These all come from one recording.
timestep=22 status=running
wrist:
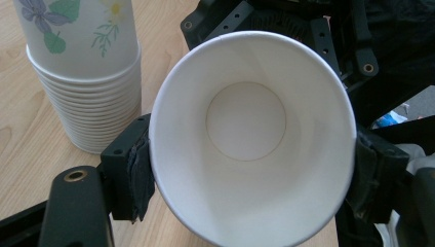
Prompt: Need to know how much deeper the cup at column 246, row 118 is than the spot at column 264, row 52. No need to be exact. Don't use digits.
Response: five centimetres

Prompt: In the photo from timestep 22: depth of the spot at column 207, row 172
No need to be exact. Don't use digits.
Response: eleven centimetres

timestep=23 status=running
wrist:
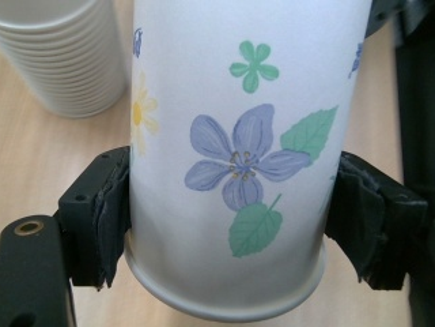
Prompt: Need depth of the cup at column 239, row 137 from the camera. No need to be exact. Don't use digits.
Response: six centimetres

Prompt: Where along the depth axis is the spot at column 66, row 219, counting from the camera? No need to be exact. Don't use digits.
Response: seven centimetres

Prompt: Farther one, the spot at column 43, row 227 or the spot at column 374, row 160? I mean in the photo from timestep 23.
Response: the spot at column 374, row 160

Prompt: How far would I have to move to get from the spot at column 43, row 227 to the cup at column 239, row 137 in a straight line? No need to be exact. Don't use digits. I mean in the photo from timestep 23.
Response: five centimetres

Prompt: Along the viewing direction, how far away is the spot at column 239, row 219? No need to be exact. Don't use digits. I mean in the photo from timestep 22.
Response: nine centimetres

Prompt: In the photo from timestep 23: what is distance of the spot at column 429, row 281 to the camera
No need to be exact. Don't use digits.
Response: seven centimetres

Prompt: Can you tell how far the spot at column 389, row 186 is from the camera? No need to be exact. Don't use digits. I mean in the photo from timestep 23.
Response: eight centimetres

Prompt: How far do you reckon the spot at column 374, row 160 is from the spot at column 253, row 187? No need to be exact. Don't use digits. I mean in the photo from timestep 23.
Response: twenty-two centimetres

